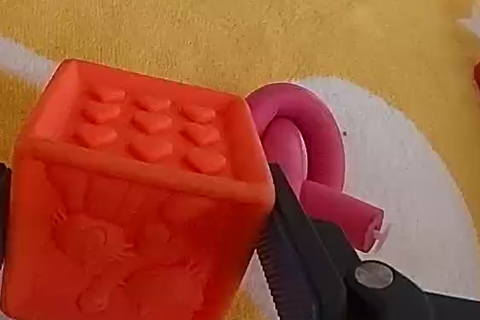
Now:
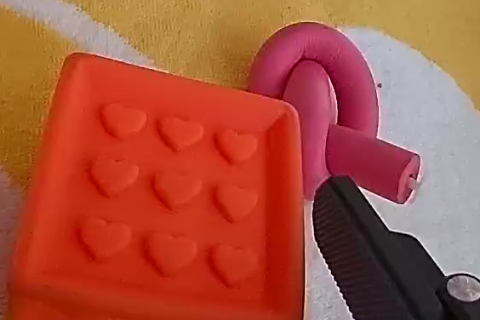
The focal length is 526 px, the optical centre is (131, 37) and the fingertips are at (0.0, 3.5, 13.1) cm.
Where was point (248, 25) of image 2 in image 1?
[224, 81]
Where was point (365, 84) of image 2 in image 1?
[332, 137]
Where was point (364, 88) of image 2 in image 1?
[332, 141]
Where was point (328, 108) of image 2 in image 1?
[300, 164]
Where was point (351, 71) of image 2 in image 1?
[320, 126]
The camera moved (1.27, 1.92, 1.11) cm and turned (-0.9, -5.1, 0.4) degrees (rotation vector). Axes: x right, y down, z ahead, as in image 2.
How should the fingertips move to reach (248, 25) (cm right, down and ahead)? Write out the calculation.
Match in image 1: (224, 81)
Lens distortion: small
With the camera's turn undone = (224, 81) rotated by (0.9, 5.1, -0.4) degrees = (273, 73)
Disparity in y = 73 - 25 = 48 px
Pixels from centre = 73 - 37 = 36 px
Depth = (focal length * move down - pixels from centre * move ahead) / disparity = (526 * 1.92 - 36 * 1.11) / 48 = (1009.92 - 39.96) / 48 = 969.96 / 48 = 20.2 cm
Right of the camera = (x - centre x) * depth / focal length = (248 - 131) * 20.2 / 526 = 4.5 cm
Down from the camera = (y - centre y) * depth / focal length = (25 - 37) * 20.2 / 526 = -0.5 cm
From the fingertips = (right, down, depth) - fingertips = (4.5, -0.5, 20.2) - (0.0, 3.5, 13.1) = (4.5, -4.0, 7.1) cm
Would the fingertips close on that exact spot? no
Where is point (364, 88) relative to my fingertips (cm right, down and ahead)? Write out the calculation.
Match in image 1: (332, 141)
Lens distortion: too large to triangulate
Estimated depth: about 16.7 cm
Right of the camera: about 8.0 cm
Down from the camera: about 1.7 cm
From the fingertips = (right, down, depth) - fingertips = (8.0, 1.7, 16.7) - (0.0, 3.5, 13.1) = (8.0, -1.8, 3.6) cm
Would the fingertips close on that exact spot? no
